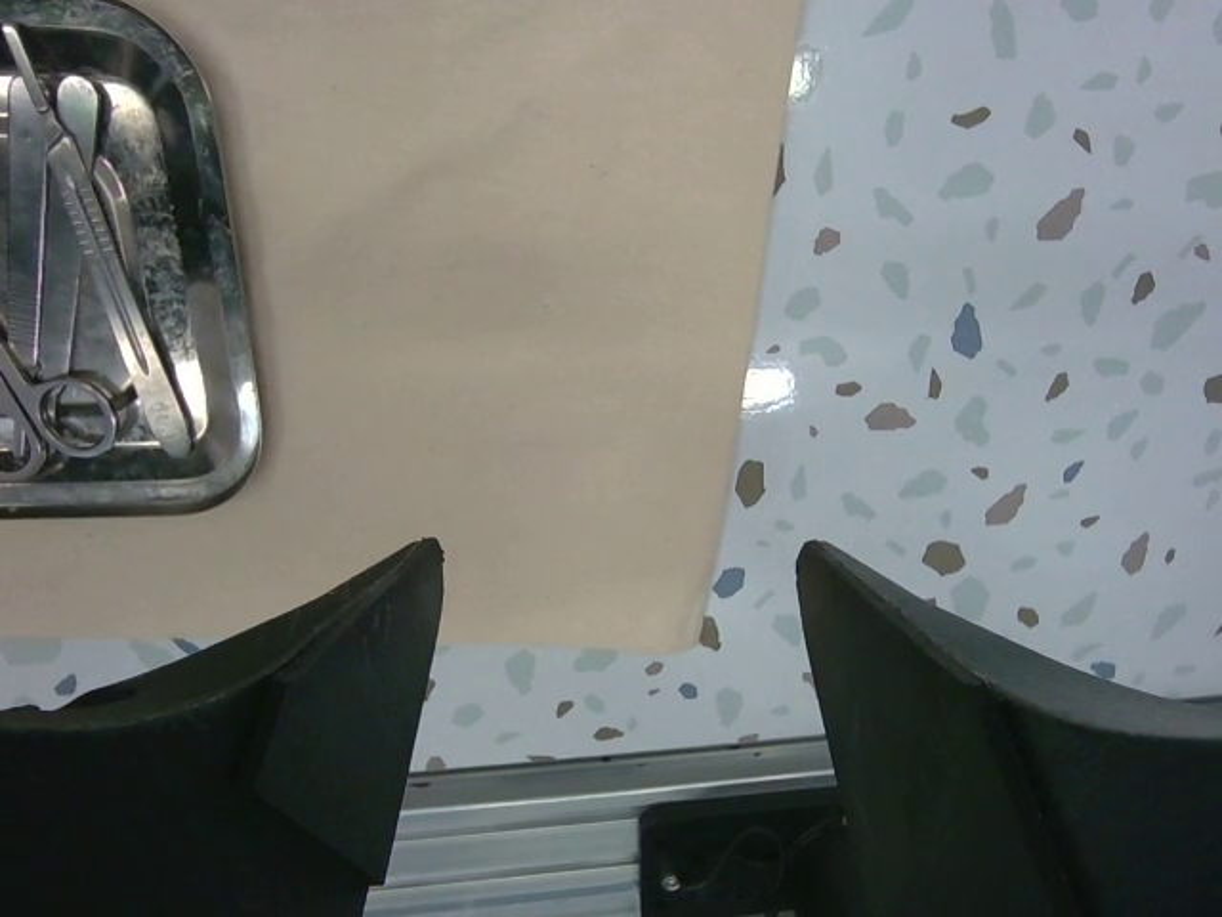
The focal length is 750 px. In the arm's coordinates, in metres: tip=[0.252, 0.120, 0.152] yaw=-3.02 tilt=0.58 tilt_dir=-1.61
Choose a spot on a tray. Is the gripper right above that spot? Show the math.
Tray: at (159, 128)
Where the gripper would land: (584, 406)
Offset right in the image: about -0.131 m
Offset up in the image: about 0.095 m
Image right, in the arm's axes = (cos(yaw), sin(yaw)) = (cos(-3.02), sin(-3.02)) = (-0.993, -0.121)
Image up, in the arm's axes = (-sin(yaw), cos(yaw)) = (0.121, -0.993)
Move = offset right * image right + offset up * image up = -0.131 * (-0.993, -0.121) + 0.095 * (0.121, -0.993) = (0.142, -0.078) m
Target = tip + move = (0.252, 0.120) + (0.142, -0.078) = (0.394, 0.042) m
Length of the move = sqrt(0.142^2 + (-0.078)^2) = 0.162 m
Lined up (within 0.02 m)? 0.162 >= 0.02, so no
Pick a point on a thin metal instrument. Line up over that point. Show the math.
Thin metal instrument: at (134, 335)
Where the gripper would land: (584, 406)
Offset right in the image: about -0.153 m
Offset up in the image: about 0.031 m
Image right, in the arm's axes = (cos(yaw), sin(yaw)) = (cos(-3.02), sin(-3.02)) = (-0.993, -0.121)
Image up, in the arm's axes = (-sin(yaw), cos(yaw)) = (0.121, -0.993)
Move = offset right * image right + offset up * image up = -0.153 * (-0.993, -0.121) + 0.031 * (0.121, -0.993) = (0.156, -0.012) m
Target = tip + move = (0.252, 0.120) + (0.156, -0.012) = (0.408, 0.108) m
Length of the move = sqrt(0.156^2 + (-0.012)^2) = 0.156 m
Lined up before the move (within 0.02 m)? 0.156 >= 0.02, so no
